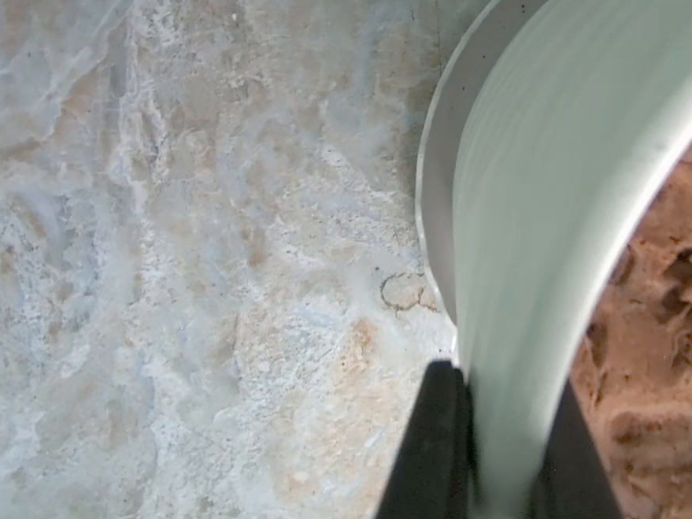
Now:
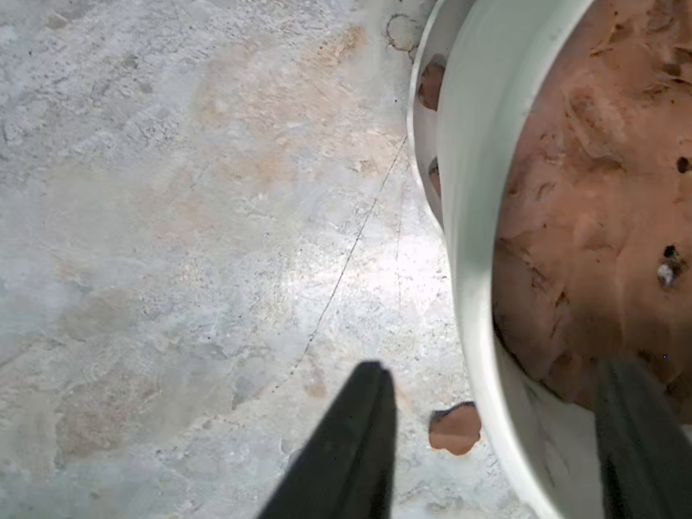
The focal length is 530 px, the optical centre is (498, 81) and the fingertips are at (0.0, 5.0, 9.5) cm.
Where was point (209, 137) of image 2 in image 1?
[313, 506]
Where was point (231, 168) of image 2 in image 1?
[350, 514]
